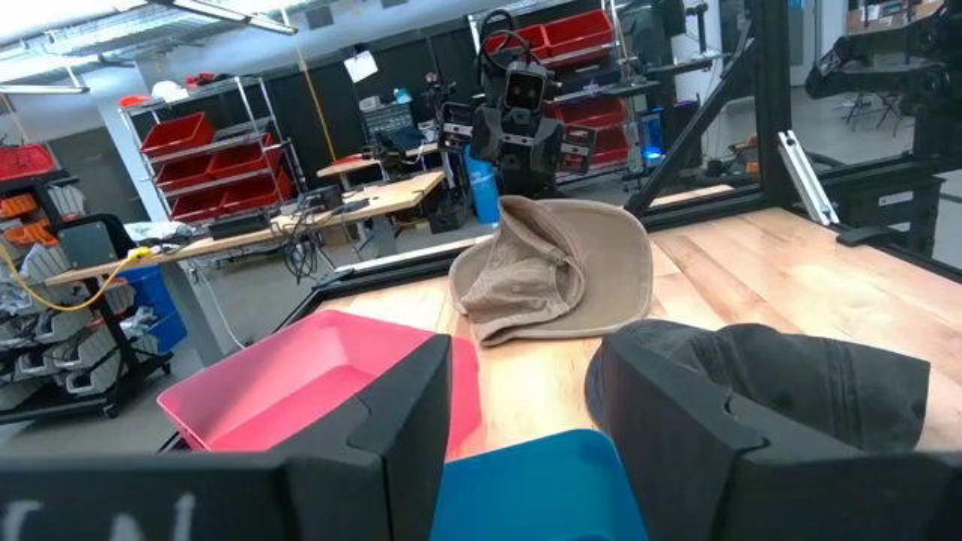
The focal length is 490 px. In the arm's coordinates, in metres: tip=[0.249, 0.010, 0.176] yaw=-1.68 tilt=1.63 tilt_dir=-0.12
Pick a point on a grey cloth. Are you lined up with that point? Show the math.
Grey cloth: pixel (847, 388)
Spot straight below the gripper: below the image
Error right in the image ≈ 0.177 m
Error up in the image ≈ 0.154 m
Image right, in the arm's axes = (cos(yaw), sin(yaw)) = (cos(-1.68), sin(-1.68)) = (-0.109, -0.994)
Image up, in the arm's axes = (-sin(yaw), cos(yaw)) = (0.994, -0.109)
Move = error right · image right + error up · image up = 0.177 · (-0.109, -0.994) + 0.154 · (0.994, -0.109) = (0.134, -0.193) m
Goal = tip + move = (0.249, 0.010) + (0.134, -0.193) = (0.383, -0.183) m
Length of the move = √(0.134² + (-0.193)²) = 0.235 m
Lined up (within 0.02 m)? 0.235 ≥ 0.02, so no
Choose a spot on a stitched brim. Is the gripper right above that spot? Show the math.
Stitched brim: pixel (606, 232)
Spot straight below the gripper: below the image
Error right in the image ≈ 0.106 m
Error up in the image ≈ 0.423 m
Image right, in the arm's axes = (cos(yaw), sin(yaw)) = (cos(-1.68), sin(-1.68)) = (-0.109, -0.994)
Image up, in the arm's axes = (-sin(yaw), cos(yaw)) = (0.994, -0.109)
Move = error right · image right + error up · image up = 0.106 · (-0.109, -0.994) + 0.423 · (0.994, -0.109) = (0.409, -0.151) m
Goal = tip + move = (0.249, 0.010) + (0.409, -0.151) = (0.658, -0.141) m
Length of the move = √(0.409² + (-0.151)²) = 0.436 m
Lined up (within 0.02 m)? 0.436 ≥ 0.02, so no
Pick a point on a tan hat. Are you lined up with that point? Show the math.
Tan hat: pixel (552, 280)
Spot straight below the gripper: below the image
Error right in the image ≈ 0.037 m
Error up in the image ≈ 0.415 m
Image right, in the arm's axes = (cos(yaw), sin(yaw)) = (cos(-1.68), sin(-1.68)) = (-0.109, -0.994)
Image up, in the arm's axes = (-sin(yaw), cos(yaw)) = (0.994, -0.109)
Move = error right · image right + error up · image up = 0.037 · (-0.109, -0.994) + 0.415 · (0.994, -0.109) = (0.408, -0.082) m
Goal = tip + move = (0.249, 0.010) + (0.408, -0.082) = (0.657, -0.072) m
Length of the move = √(0.408² + (-0.082)²) = 0.416 m
Lined up (within 0.02 m)? 0.416 ≥ 0.02, so no
